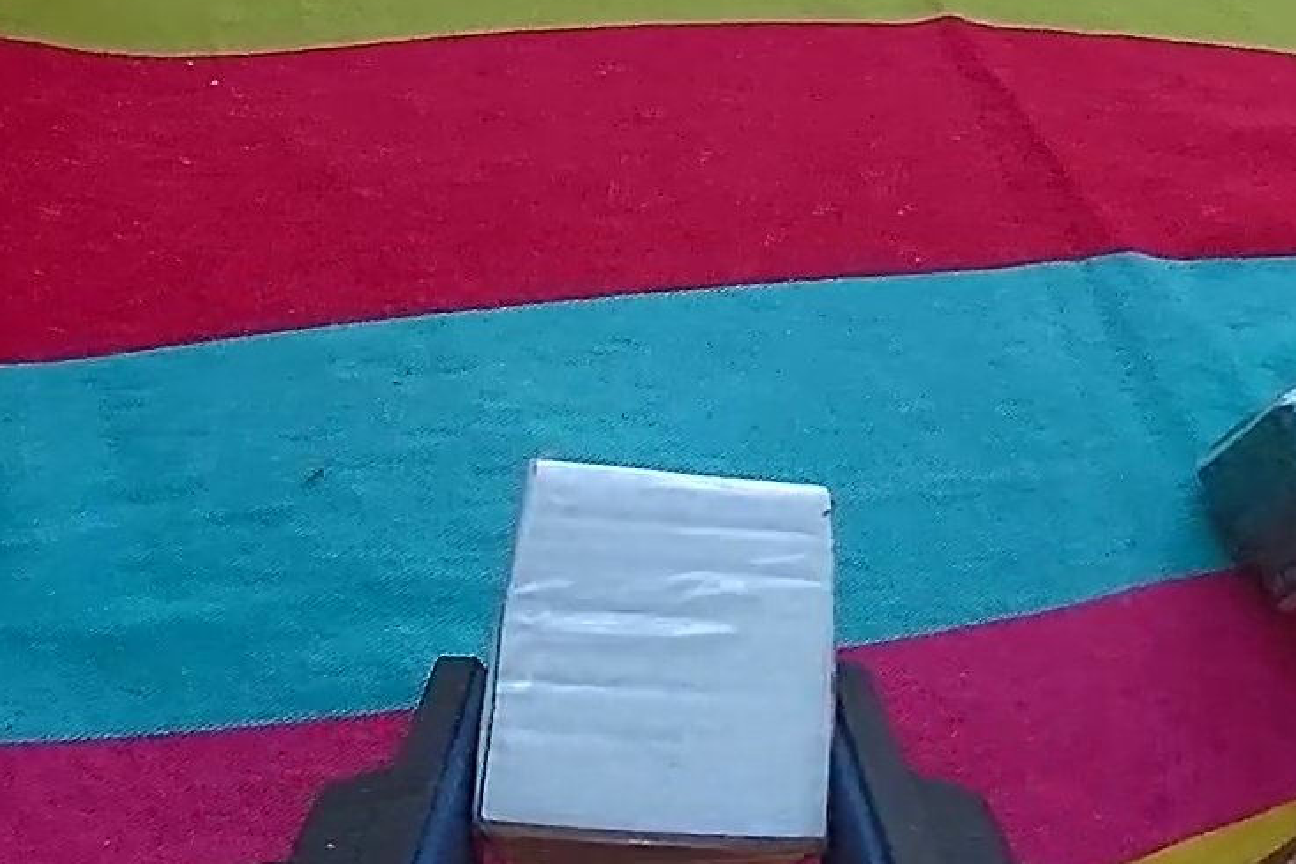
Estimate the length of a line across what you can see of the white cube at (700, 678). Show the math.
Real size ≈ 3.4 cm
Edge pixels: (492, 664), (831, 687)
Apparent size = √((831 - 492)² + (687 - 664)²) = 340 px
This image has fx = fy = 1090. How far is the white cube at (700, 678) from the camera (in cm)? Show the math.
Distance from the camera = focal length · real size / apparent size = 1090 · 3.4 / 340 = 10.9 cm
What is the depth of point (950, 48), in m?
0.220
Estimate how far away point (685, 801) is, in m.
0.099
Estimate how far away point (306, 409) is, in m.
0.163
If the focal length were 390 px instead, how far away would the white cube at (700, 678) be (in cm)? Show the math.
Distance from the camera = focal length · real size / apparent size = 390 · 3.4 / 340 = 3.9 cm
